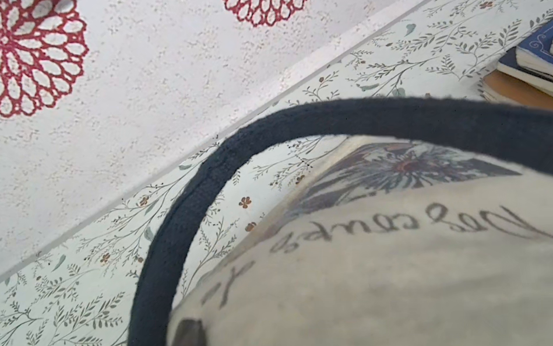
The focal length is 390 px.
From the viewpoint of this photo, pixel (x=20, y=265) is 61.5cm away.
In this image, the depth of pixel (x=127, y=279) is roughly 49.3cm.
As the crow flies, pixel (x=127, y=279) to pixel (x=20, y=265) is 26.6cm.
